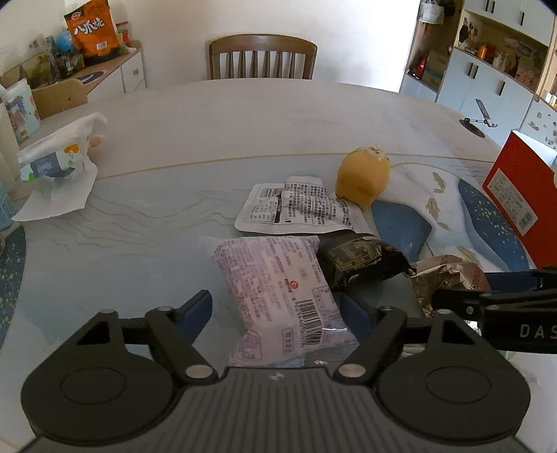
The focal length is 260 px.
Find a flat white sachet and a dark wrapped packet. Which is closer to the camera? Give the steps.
Flat white sachet: at (296, 209), depth ~ 21.5 cm
Dark wrapped packet: at (359, 261), depth ~ 15.8 cm
Depths: 15.8 < 21.5
Answer: dark wrapped packet
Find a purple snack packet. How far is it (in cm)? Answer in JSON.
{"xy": [279, 289], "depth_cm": 13.4}
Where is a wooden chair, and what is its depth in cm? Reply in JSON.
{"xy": [263, 43], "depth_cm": 87.5}
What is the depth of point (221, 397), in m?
0.050
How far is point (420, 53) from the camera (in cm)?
214.7
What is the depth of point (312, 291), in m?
0.138
